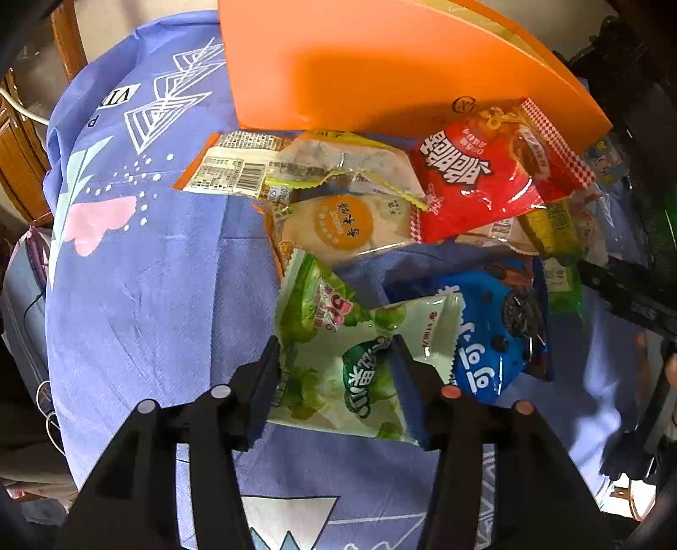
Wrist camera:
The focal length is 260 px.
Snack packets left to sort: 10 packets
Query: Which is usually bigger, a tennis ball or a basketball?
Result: A basketball
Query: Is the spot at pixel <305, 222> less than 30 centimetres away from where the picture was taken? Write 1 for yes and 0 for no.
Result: 1
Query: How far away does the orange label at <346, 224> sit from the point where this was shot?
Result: 13.5 centimetres
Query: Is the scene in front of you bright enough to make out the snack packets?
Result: Yes, the packets are lit well enough to make out clearly.
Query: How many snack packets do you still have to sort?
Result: 10 packets
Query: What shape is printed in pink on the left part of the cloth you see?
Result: A heart
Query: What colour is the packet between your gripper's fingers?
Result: The packet between my gripper's fingers is mostly green.
